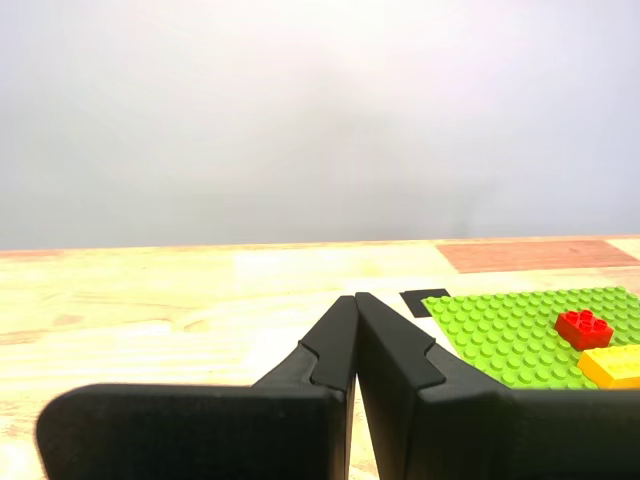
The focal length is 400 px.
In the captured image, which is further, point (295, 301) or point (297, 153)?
point (297, 153)

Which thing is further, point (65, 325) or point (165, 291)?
point (165, 291)

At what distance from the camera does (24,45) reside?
802 mm

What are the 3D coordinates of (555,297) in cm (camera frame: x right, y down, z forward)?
(26.9, 6.6, 44.0)

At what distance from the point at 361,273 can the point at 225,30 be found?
0.682 m

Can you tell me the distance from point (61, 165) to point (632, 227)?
1.681 m

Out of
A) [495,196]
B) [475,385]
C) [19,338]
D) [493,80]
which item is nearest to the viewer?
[475,385]

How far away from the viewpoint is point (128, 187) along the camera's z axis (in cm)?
96.9

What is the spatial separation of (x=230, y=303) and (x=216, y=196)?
0.672 meters

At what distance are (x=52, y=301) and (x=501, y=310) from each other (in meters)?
0.454

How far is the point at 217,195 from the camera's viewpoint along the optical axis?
102.0 cm

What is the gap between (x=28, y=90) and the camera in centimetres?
83.8

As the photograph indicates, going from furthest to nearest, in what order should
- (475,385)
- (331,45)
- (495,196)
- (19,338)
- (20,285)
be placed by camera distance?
(495,196) > (331,45) > (20,285) > (19,338) > (475,385)

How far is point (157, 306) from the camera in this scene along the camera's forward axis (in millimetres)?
384

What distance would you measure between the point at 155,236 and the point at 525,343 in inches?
36.34

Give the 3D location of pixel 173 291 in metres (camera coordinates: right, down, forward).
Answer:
(-0.149, 0.054, 0.408)

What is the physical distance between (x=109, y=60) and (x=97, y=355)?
2.482ft

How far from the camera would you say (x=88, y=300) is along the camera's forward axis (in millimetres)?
387

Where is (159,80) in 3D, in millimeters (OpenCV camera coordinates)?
(-353, -356, 875)

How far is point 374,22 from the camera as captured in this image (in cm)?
89.7

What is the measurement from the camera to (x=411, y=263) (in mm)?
493

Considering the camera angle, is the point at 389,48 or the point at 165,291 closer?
the point at 165,291

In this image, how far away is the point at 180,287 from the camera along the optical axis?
41.7cm
